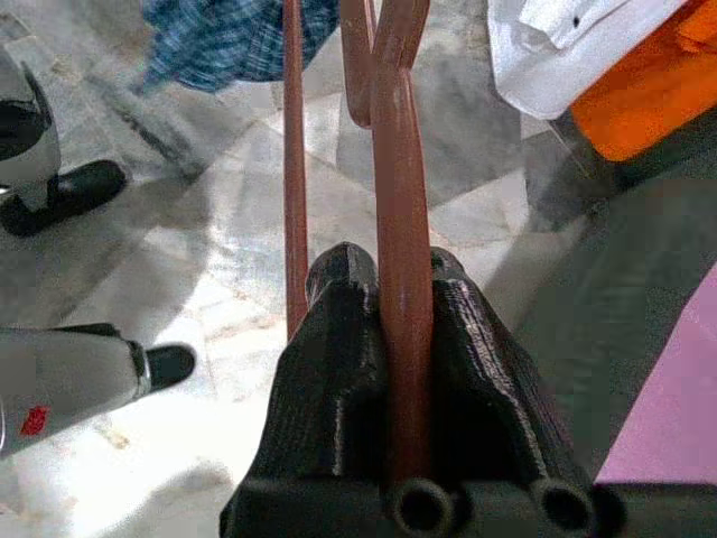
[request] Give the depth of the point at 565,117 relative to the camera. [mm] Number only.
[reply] 1008
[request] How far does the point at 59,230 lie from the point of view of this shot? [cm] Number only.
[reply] 68.5
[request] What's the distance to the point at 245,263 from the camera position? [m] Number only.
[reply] 0.753
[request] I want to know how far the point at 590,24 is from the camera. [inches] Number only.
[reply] 27.9
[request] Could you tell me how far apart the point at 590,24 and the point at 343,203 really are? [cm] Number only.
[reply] 48.4
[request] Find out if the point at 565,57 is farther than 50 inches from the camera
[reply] nope
